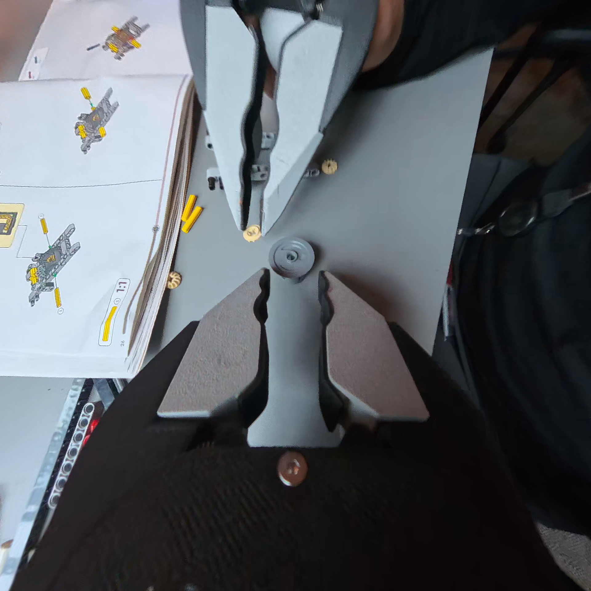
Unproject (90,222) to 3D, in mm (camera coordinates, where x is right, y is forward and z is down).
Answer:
(-161, 196, -57)

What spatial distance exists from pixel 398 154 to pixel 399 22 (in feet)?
0.248

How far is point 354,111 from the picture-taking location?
0.706 ft

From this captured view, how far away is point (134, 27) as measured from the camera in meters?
0.259

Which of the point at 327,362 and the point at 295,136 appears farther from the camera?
the point at 295,136

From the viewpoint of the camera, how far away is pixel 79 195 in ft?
0.669

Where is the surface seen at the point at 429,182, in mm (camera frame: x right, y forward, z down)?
(104, 192, -87)

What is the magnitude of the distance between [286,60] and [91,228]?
0.183 metres

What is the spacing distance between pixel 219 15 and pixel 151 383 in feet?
0.532

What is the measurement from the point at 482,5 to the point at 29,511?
1.476ft

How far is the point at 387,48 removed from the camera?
0.546ft

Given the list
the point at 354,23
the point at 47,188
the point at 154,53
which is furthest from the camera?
the point at 154,53

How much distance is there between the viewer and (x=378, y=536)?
0.041 metres

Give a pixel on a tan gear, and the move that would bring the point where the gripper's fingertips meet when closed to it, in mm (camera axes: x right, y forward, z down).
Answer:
[174, 280], offset (-87, 28, 4)

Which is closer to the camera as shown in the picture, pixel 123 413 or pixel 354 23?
pixel 123 413

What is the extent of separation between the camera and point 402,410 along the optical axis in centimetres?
6.4

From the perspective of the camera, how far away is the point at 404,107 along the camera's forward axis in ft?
0.700

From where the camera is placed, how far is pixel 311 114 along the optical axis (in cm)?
12.4
